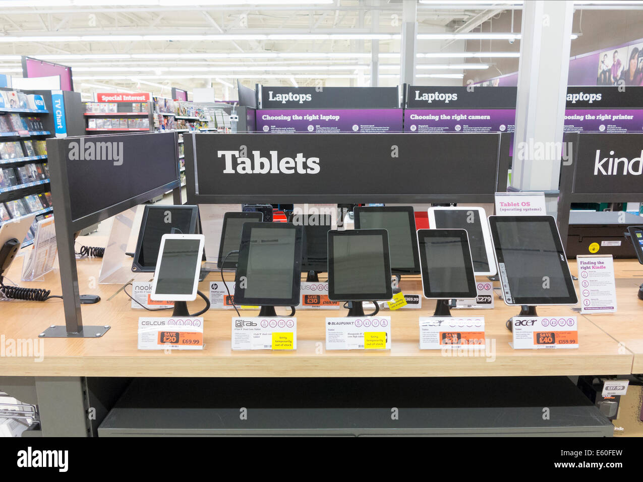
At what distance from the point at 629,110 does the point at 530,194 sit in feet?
11.6

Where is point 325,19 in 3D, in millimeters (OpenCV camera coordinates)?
(115, -7269, 15150)

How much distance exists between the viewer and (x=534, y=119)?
2.44 m

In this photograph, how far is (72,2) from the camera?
6.57 m

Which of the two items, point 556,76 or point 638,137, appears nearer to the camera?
point 638,137

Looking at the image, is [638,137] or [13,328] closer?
[13,328]

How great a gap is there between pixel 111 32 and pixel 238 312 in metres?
9.87

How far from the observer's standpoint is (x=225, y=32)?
10.3 metres

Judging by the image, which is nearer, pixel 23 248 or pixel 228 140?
pixel 228 140

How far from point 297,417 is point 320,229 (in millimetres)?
770

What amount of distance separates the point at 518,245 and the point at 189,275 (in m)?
1.15

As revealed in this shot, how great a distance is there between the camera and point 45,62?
9.34m

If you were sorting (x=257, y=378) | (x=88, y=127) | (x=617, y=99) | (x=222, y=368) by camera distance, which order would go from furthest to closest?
(x=88, y=127), (x=617, y=99), (x=257, y=378), (x=222, y=368)

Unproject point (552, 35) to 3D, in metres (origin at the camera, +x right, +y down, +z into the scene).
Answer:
(1.18, -1.06, 2.37)

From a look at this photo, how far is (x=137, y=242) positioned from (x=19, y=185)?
5571 millimetres

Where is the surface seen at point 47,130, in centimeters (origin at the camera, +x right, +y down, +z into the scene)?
(-419, -169, 705)

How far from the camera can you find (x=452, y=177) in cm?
198

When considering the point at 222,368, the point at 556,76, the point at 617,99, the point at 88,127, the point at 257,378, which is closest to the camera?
the point at 222,368

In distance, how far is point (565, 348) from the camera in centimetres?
142

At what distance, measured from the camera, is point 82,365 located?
4.48 ft

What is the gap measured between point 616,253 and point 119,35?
951cm

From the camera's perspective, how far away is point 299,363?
1.38m

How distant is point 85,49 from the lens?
53.5ft
